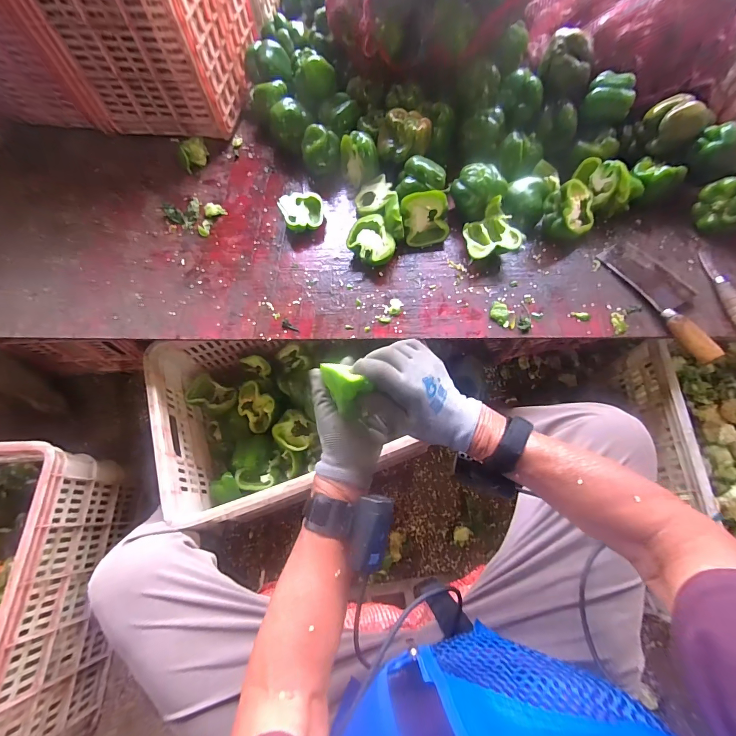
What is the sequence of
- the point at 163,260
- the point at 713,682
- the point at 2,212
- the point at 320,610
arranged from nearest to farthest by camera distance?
the point at 713,682 < the point at 320,610 < the point at 163,260 < the point at 2,212

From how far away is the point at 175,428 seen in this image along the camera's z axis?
0.67 metres

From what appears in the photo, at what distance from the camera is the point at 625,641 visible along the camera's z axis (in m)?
0.41

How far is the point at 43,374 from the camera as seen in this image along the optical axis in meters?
0.89

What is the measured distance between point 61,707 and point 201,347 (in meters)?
0.70

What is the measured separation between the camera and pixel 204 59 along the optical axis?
2.266ft

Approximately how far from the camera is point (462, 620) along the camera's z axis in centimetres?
40.2

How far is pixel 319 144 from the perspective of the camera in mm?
703

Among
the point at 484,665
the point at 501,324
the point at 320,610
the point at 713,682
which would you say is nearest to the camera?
the point at 713,682

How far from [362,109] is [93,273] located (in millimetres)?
656

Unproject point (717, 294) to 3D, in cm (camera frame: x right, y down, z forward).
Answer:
(59.6, -12.6, 60.9)

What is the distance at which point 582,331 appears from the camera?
0.60 meters

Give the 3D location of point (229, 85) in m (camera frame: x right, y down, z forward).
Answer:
(-0.317, -0.643, 0.792)

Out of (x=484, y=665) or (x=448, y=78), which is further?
(x=448, y=78)

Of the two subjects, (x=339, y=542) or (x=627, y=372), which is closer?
(x=339, y=542)

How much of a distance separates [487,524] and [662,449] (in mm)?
375

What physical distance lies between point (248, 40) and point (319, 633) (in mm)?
1212

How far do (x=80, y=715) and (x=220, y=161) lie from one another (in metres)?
1.17

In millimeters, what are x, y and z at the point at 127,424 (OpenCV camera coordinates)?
(-672, 157, 969)

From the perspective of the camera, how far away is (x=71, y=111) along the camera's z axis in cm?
82.4

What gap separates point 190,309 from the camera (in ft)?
2.04

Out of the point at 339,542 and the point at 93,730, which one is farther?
the point at 93,730

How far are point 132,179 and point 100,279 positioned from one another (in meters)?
0.28
